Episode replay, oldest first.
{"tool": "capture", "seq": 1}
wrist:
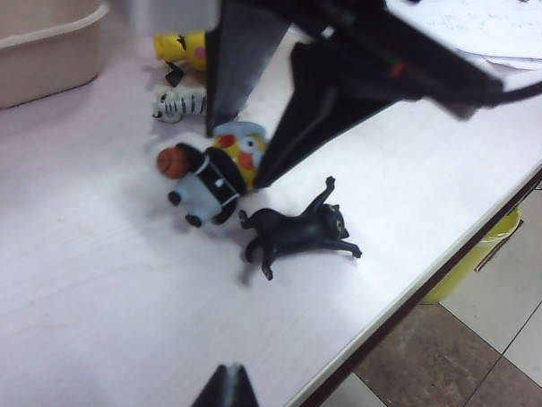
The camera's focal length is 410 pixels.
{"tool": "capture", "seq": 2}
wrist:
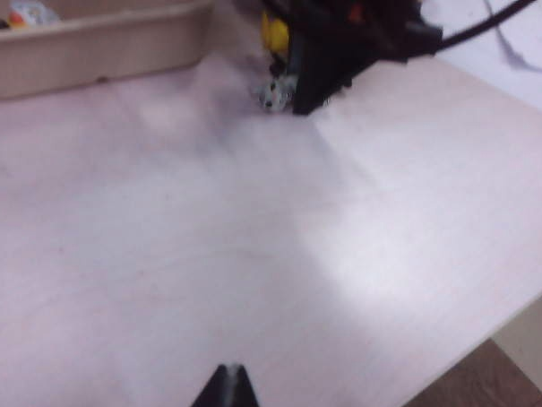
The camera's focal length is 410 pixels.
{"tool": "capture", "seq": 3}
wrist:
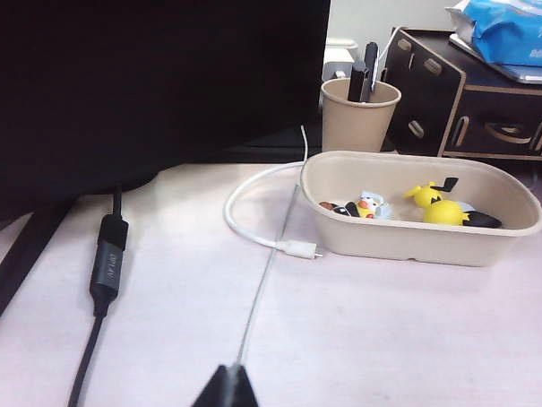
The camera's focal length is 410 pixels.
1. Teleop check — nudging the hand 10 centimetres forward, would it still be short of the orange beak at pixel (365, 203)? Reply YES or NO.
YES
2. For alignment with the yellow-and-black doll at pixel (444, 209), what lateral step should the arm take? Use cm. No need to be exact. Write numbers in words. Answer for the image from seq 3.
Fifteen centimetres to the right
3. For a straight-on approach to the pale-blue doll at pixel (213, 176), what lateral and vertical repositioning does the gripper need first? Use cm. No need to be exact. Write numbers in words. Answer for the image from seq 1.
Two centimetres to the left, then zero centimetres up
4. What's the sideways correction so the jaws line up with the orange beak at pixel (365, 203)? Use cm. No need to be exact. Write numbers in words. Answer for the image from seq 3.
Eight centimetres to the right
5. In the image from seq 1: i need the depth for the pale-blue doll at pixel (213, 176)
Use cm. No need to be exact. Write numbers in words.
Twenty centimetres
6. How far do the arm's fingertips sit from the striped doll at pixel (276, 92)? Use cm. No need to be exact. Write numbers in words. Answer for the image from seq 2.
Nineteen centimetres
